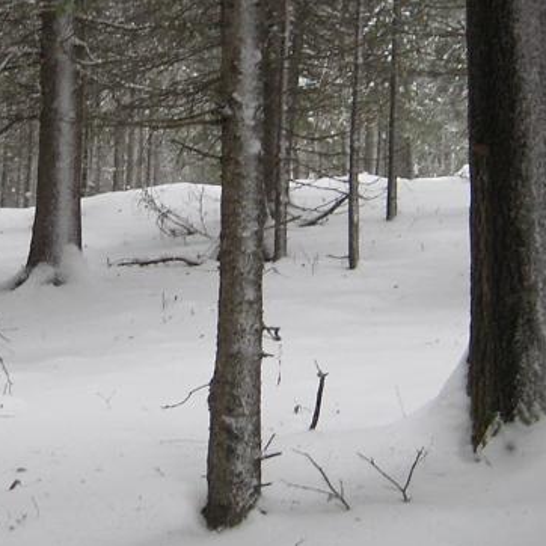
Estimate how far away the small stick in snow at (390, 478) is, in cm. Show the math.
Edges: (359, 455), (428, 455)
Actual size ~ 38.8 cm
Apparent size = 428 - 359 = 69 px
Focal length ~ 940 px
Distance from the camera = focal length * actual size / apparent size = 940 * 38.8 / 69 = 528.6 cm
